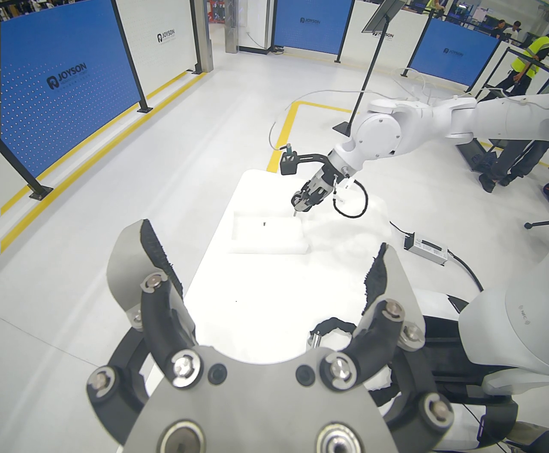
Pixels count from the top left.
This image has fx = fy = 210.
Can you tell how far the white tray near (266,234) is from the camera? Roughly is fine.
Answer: 0.7 m
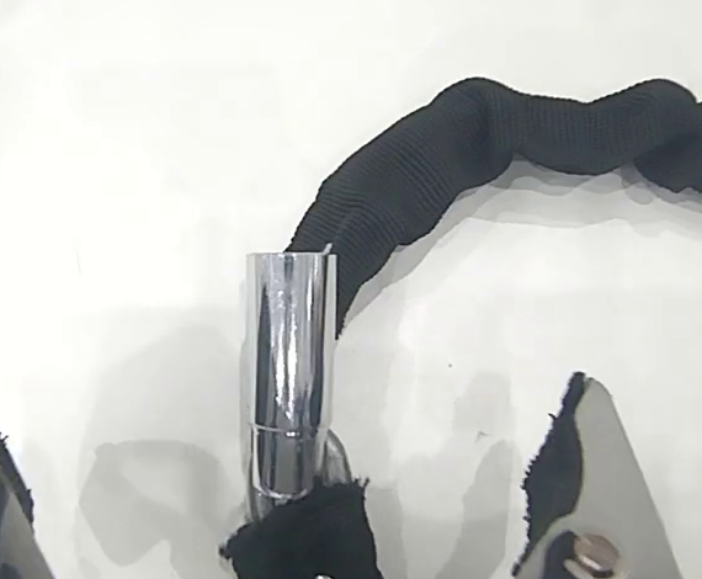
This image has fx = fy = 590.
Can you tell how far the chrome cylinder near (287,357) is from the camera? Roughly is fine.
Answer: 0.1 m
